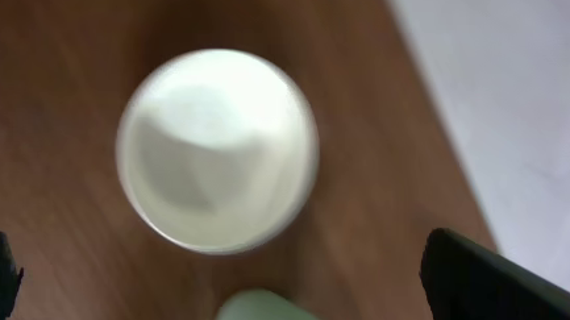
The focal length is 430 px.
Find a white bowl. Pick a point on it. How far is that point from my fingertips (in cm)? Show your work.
Where the fingertips would meet: at (220, 253), depth ≈ 9.5 cm
White bowl: at (217, 142), depth ≈ 30.0 cm
Forward = object depth - fingertip depth = 30.0 - 9.5 = 20.5 cm
Right of the fingertips ≈ -0.4 cm
Down from the fingertips ≈ -0.6 cm
Total distance = sqrt(forward^2 + right^2 + down^2) = sqrt(20.5^2 + (-0.4)^2 + (-0.6)^2) = 20.5 cm
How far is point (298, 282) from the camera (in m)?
0.33
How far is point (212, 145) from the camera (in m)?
0.30
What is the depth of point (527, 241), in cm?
40.0
